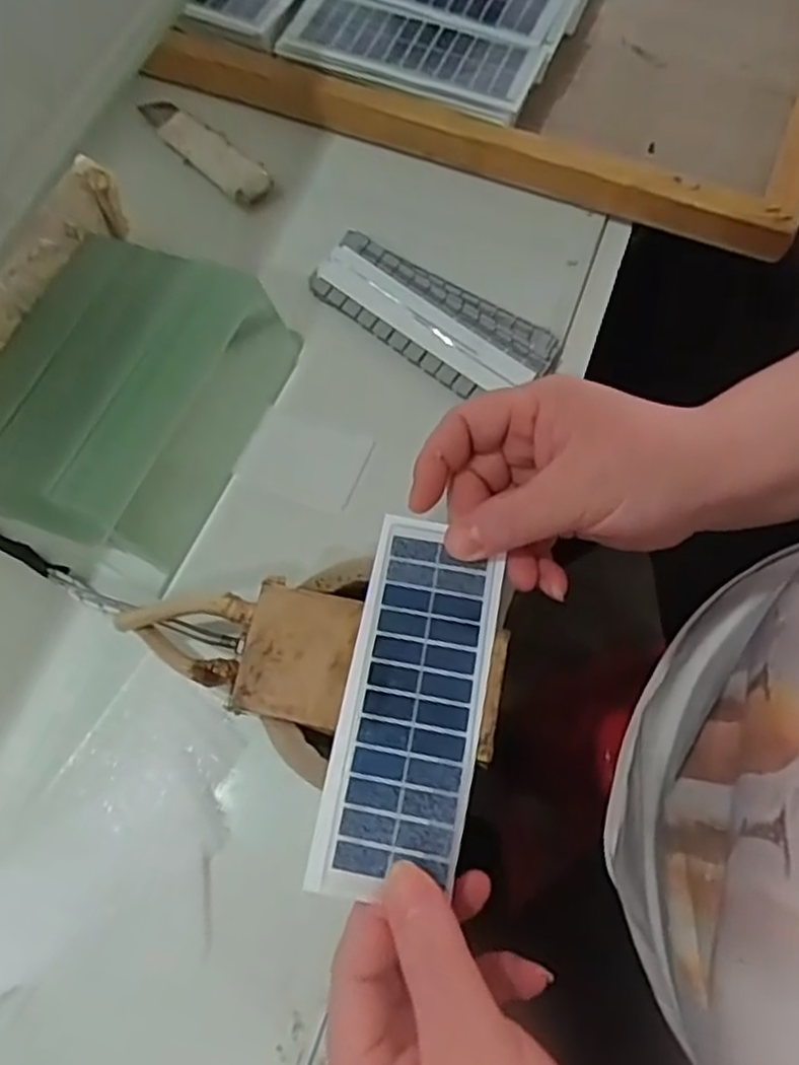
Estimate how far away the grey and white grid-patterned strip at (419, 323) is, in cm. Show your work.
Edges: (320, 263), (539, 377)
Actual span ≈ 12.9 cm
Apparent span = √((539 − 320)² + (377 − 263)²) = 247 px
Focal length ≈ 740 px
Distance from the camera = focal length × actual span ÷ apparent span = 740 × 12.9 ÷ 247 = 38.6 cm
